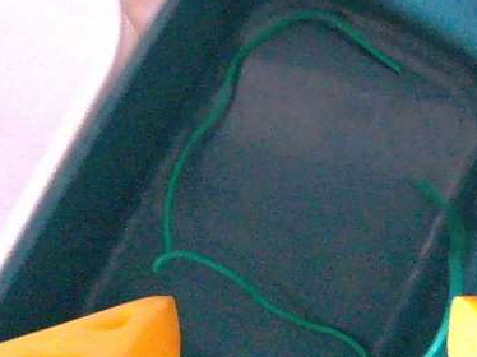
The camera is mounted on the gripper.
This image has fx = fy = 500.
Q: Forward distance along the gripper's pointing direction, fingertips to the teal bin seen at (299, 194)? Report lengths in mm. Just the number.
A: 143
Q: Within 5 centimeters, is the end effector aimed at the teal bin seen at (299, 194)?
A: no
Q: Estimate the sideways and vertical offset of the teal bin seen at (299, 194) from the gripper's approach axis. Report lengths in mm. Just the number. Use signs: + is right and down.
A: [-6, 64]
